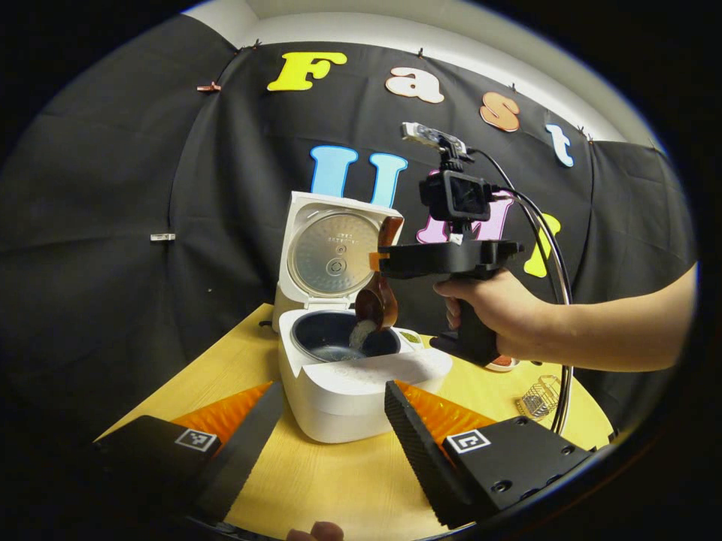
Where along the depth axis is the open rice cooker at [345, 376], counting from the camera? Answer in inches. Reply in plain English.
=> The estimated depth of the open rice cooker at [345, 376] from the camera is 9.9 inches.
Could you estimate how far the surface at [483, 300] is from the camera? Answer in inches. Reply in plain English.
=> The photo places the surface at [483, 300] at a depth of 7.5 inches.
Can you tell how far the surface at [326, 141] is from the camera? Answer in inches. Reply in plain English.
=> The distance between the lens and the surface at [326, 141] is 27.5 inches.
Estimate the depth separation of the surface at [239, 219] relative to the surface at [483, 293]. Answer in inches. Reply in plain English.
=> Seen from the camera, the surface at [239, 219] lies further off than the surface at [483, 293] by about 21.3 inches.
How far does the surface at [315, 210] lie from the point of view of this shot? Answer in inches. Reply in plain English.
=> Along the camera's viewing axis, the surface at [315, 210] is 15.7 inches out.
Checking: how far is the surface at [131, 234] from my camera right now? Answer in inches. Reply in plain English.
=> Relative to the camera, the surface at [131, 234] sits at a depth of 19.6 inches.
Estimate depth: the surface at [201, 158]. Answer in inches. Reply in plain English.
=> The distance between the lens and the surface at [201, 158] is 25.4 inches.
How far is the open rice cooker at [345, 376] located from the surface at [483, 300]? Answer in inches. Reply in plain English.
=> In the real scene, the open rice cooker at [345, 376] and the surface at [483, 300] are separated by 6.9 inches, point to point.
